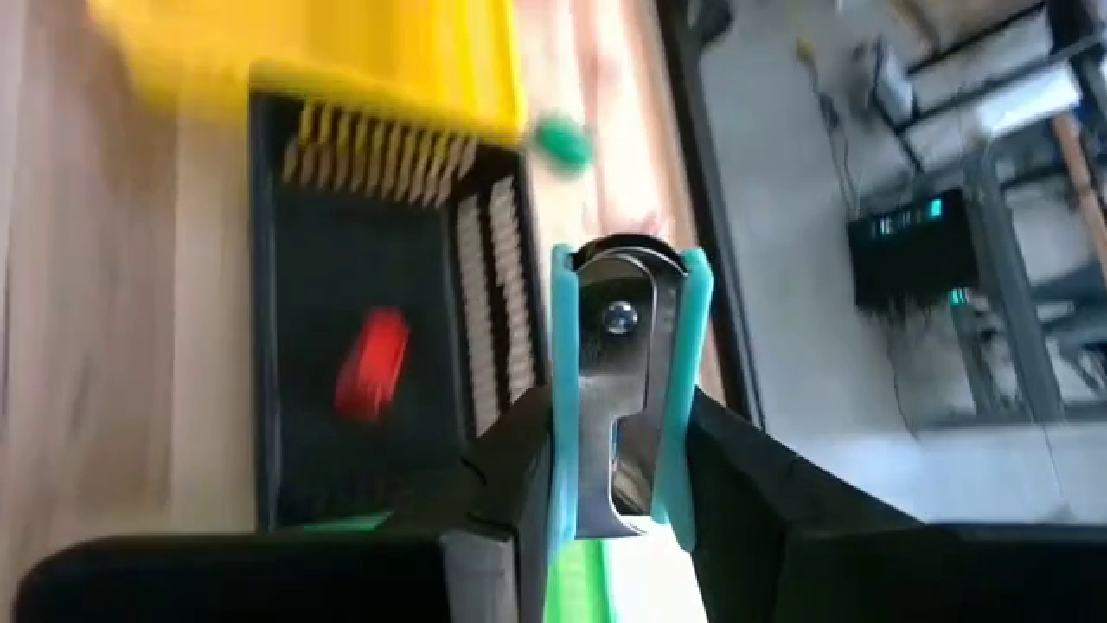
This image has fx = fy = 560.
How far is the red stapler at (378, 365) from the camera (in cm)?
21.6
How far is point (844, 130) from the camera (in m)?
2.949
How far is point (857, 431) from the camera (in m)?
2.284
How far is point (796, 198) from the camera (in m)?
2.493
